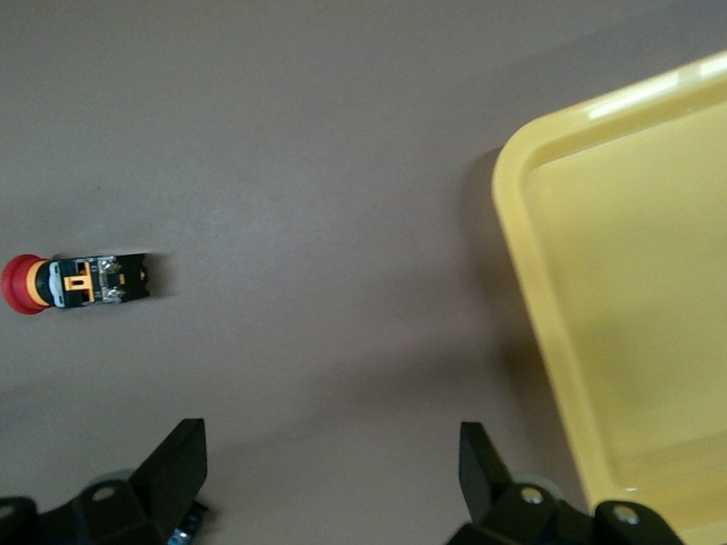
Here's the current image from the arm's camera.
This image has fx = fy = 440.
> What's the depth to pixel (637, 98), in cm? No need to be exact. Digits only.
24
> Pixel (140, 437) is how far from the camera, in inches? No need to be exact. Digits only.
12
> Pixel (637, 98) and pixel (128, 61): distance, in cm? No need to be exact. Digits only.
31
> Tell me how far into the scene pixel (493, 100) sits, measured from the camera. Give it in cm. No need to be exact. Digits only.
26
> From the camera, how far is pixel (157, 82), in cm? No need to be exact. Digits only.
28
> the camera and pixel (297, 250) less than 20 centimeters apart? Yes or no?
No.
